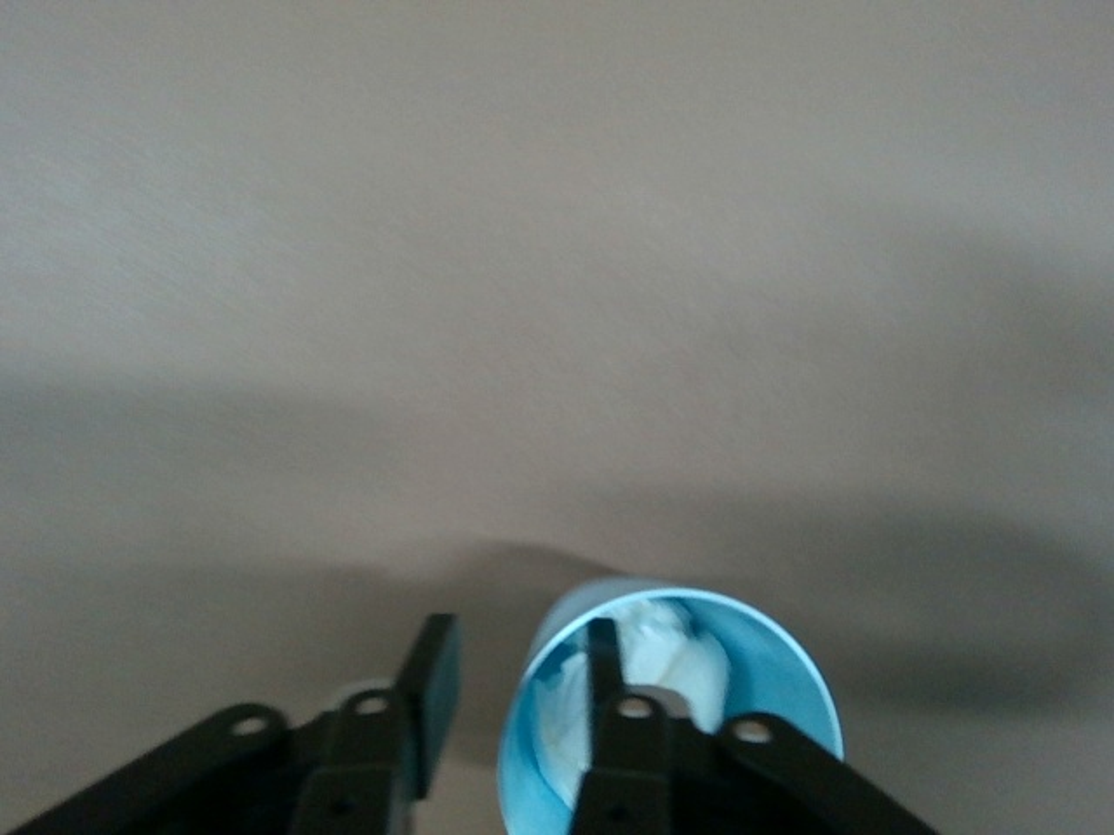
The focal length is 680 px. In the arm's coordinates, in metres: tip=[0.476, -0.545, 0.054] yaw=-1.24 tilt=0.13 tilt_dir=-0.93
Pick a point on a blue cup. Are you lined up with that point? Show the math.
Blue cup: at (775, 679)
Going straight down, the gripper lands at: (509, 606)
Offset right in the picture ≈ 0.070 m
Offset up in the picture ≈ -0.010 m
Picture right, in the arm's axes = (cos(yaw), sin(yaw)) = (cos(-1.24), sin(-1.24)) = (0.325, -0.946)
Picture up, in the arm's axes = (-sin(yaw), cos(yaw)) = (0.946, 0.325)
Move = offset right × picture right + offset up × picture up = 0.070 × (0.325, -0.946) + (-0.010) × (0.946, 0.325) = (0.013, -0.069) m
Target = tip + move = (0.476, -0.545) + (0.013, -0.069) = (0.489, -0.614) m
Distance to move = √(0.013² + (-0.069)²) = 0.070 m
Lined up (within 0.02 m)? 0.070 ≥ 0.02, so no
